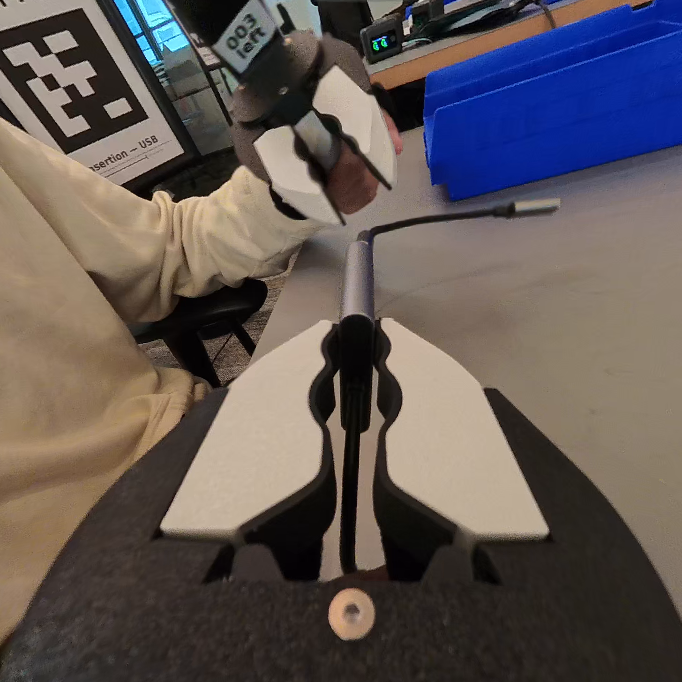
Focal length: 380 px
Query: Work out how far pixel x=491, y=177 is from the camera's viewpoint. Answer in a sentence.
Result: It's about 16.6 in away.
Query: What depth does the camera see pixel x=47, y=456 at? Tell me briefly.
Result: 12.8 in, roughly.
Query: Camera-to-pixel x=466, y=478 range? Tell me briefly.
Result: Approximately 2.8 in.
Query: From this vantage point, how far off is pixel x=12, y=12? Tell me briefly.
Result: Close to 21.7 in.
